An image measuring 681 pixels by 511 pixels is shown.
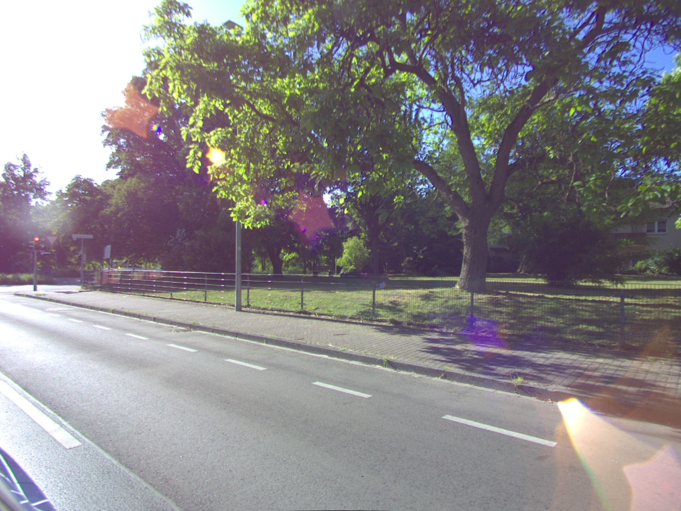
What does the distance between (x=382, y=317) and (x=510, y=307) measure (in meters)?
3.01

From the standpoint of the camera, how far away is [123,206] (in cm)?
2441

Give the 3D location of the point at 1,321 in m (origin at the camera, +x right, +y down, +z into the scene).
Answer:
(-9.53, 1.80, 11.98)

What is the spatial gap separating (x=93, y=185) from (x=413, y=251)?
81.1ft

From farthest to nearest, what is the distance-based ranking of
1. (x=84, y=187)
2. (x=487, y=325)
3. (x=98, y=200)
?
(x=84, y=187) → (x=98, y=200) → (x=487, y=325)

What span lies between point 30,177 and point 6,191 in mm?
3088

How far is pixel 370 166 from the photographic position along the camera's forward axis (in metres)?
9.45

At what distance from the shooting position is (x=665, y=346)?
6.69 meters

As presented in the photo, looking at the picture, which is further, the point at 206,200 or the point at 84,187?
the point at 84,187

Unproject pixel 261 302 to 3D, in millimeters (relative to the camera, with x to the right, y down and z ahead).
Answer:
(-2717, 1589, 14696)

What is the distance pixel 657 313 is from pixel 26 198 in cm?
6311

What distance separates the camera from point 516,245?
60.0 ft

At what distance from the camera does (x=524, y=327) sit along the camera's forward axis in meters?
7.87

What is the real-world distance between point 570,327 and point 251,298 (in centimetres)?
1074

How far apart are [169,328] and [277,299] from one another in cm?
447

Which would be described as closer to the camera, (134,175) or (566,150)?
(566,150)

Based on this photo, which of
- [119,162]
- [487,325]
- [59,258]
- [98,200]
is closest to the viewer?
[487,325]

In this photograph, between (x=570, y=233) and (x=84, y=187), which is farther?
(x=84, y=187)

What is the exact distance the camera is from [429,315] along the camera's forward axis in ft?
33.7

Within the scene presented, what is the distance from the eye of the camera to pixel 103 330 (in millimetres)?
10682

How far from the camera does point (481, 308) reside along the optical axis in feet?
33.7

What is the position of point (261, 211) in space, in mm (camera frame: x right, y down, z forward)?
(-2371, -1286, 12712)

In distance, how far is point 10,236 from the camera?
5221 centimetres
